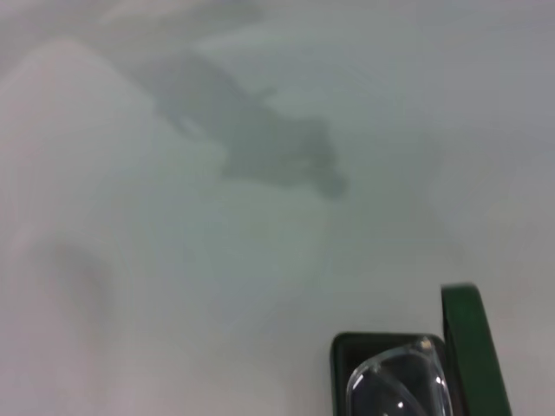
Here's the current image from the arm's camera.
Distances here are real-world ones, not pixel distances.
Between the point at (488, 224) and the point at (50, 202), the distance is 298 millimeters.
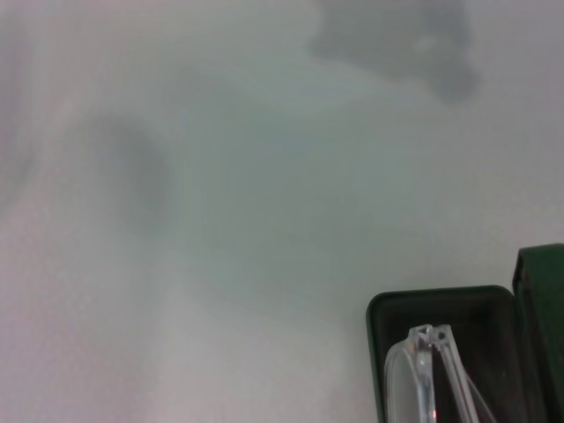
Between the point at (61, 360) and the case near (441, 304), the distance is 173 millimeters.
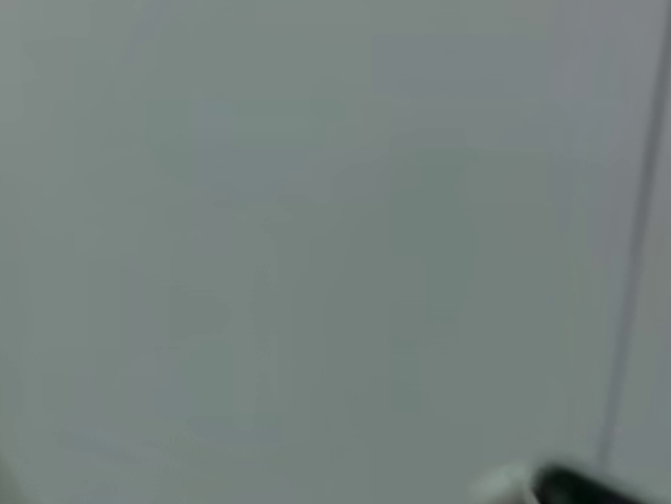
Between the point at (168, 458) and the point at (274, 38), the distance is 227 millimeters.
